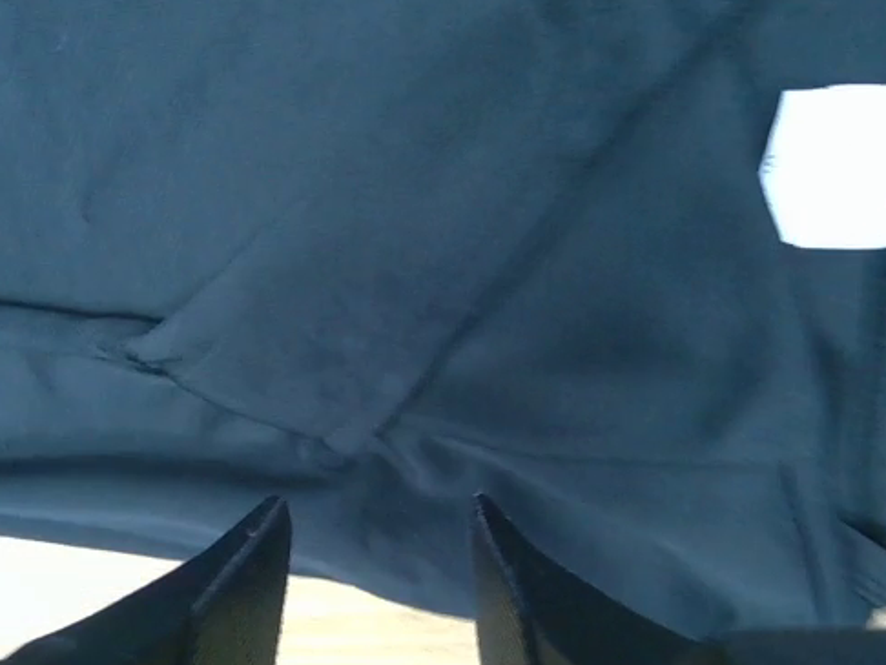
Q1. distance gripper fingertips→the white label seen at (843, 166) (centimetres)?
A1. 11.8

